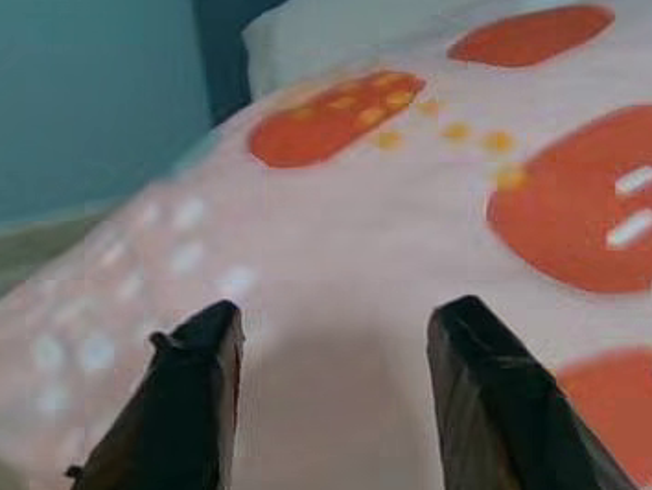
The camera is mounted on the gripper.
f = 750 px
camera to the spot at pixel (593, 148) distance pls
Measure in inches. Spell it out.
nine inches
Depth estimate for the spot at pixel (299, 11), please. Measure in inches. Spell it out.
twenty-one inches
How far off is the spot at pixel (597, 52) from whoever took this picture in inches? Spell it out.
eleven inches
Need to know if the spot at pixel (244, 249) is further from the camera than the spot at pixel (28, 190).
no
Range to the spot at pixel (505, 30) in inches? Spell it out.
twelve inches
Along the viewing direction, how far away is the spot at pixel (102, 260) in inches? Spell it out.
eleven inches
